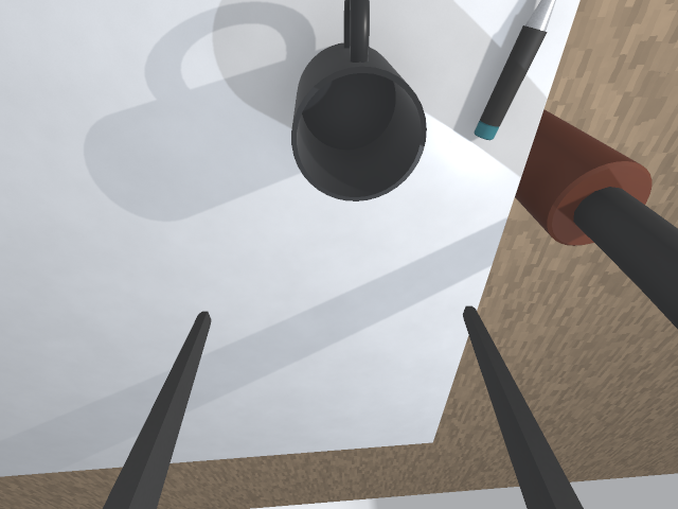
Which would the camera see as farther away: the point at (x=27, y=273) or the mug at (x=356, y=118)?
The point at (x=27, y=273).
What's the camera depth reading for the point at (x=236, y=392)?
0.511 m.
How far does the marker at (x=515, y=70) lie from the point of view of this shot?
0.238 m.
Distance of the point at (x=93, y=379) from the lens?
0.467 m.
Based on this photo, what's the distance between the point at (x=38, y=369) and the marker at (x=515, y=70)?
0.624 m.
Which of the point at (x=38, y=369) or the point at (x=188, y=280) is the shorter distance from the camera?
The point at (x=188, y=280).
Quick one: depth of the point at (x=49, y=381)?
0.464 m.
